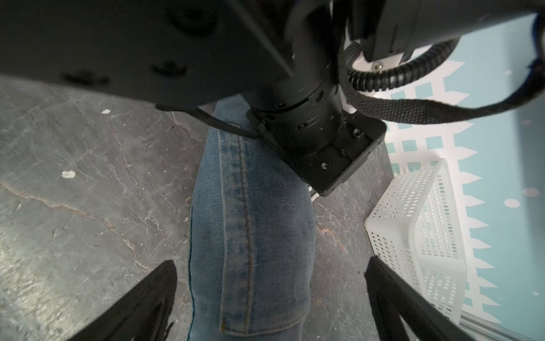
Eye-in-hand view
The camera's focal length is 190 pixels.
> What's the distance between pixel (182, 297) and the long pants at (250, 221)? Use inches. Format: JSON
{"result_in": 7}
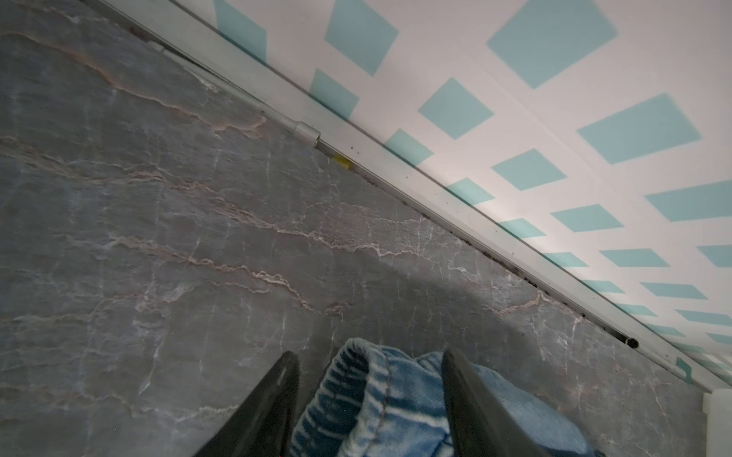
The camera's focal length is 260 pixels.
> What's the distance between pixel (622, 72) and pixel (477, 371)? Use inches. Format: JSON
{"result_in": 6}
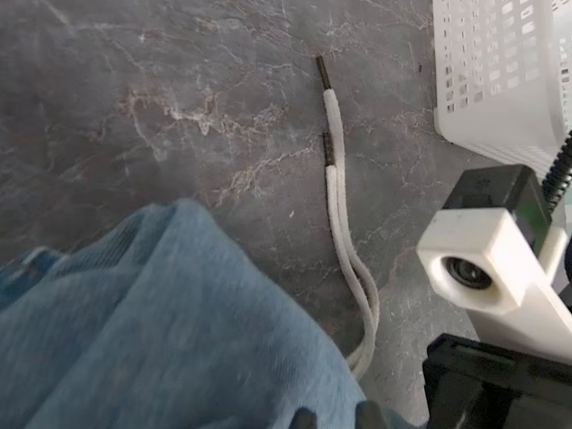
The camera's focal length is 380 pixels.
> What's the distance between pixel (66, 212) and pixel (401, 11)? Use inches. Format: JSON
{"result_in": 10}
